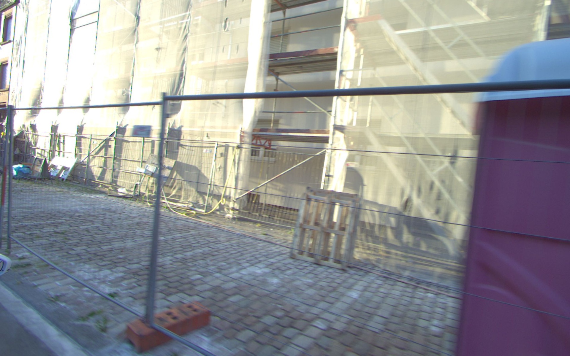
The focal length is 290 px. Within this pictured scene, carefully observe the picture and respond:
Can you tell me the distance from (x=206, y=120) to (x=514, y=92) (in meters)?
10.9

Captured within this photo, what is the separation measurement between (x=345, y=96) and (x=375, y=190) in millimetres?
6938

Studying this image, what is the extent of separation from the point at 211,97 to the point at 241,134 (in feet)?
20.1

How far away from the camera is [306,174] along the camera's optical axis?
8967 millimetres

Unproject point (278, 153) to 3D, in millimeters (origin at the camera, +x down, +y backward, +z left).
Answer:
(-1008, -9509, 254)

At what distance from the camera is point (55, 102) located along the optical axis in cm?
1795

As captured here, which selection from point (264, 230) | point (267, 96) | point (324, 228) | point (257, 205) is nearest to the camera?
point (267, 96)

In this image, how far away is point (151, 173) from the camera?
951 centimetres

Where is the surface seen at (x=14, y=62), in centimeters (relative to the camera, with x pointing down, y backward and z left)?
(-730, -1803, 1672)

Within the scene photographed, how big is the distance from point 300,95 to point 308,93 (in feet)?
0.24

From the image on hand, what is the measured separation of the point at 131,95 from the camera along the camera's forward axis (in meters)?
11.4

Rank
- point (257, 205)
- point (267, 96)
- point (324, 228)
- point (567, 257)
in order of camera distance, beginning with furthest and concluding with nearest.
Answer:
1. point (257, 205)
2. point (324, 228)
3. point (267, 96)
4. point (567, 257)

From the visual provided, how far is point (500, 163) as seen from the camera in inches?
57.3

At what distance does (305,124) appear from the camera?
356 inches

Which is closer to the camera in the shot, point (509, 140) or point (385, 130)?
point (509, 140)

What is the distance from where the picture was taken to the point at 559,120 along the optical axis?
1352 mm

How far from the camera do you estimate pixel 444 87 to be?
1239 millimetres

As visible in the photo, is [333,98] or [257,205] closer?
[333,98]

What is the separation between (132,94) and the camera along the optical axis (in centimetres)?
1377

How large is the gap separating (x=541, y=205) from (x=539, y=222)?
0.08m

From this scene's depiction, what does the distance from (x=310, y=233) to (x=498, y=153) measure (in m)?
4.02

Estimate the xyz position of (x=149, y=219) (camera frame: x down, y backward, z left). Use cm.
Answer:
(79, -732, 343)

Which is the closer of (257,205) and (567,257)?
(567,257)
